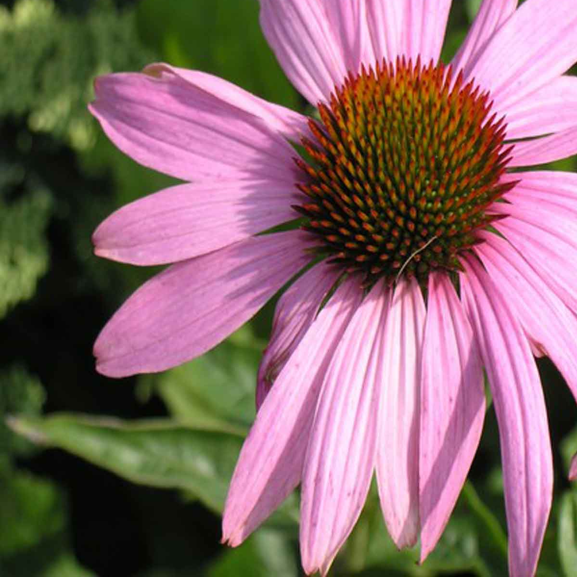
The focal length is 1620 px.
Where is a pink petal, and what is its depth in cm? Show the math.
Position in the image: (447, 408)
Edges: (421, 559), (450, 280)
Apparent size = sqrt((450 - 421)^2 + (559 - 280)^2) = 281 px
Real size ≈ 3.9 cm
Depth = focal length * real size / apparent size = 1620 * 3.9 / 281 = 22.5 cm
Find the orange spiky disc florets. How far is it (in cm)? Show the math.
Position in the image: (401, 171)
Edges: (353, 269), (449, 67)
Apparent size = sqrt((449 - 353)^2 + (269 - 67)^2) = 224 px
Real size ≈ 3.4 cm
Depth = focal length * real size / apparent size = 1620 * 3.4 / 224 = 24.6 cm
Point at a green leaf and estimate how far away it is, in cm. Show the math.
Position in the image: (145, 451)
Edges: (11, 422), (232, 470)
Apparent size = sqrt((232 - 11)^2 + (470 - 422)^2) = 226 px
Real size ≈ 3.9 cm
Depth = focal length * real size / apparent size = 1620 * 3.9 / 226 = 28.0 cm
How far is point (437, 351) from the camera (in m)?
0.231
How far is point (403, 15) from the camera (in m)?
0.263
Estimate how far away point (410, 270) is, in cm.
24.3
